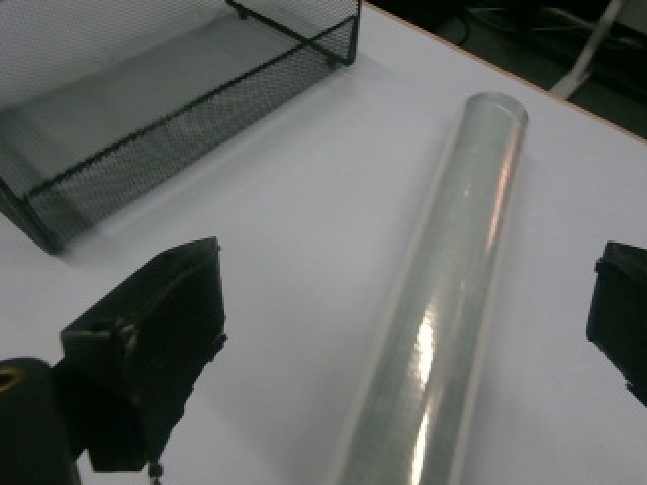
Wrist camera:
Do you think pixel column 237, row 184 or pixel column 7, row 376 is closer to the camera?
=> Pixel column 7, row 376.
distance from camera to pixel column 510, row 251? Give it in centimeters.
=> About 31.7 cm.
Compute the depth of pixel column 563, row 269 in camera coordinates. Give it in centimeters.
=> About 31.2 cm.
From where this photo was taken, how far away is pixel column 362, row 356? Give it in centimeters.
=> About 26.4 cm.
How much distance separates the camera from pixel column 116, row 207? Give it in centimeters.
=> About 31.2 cm.
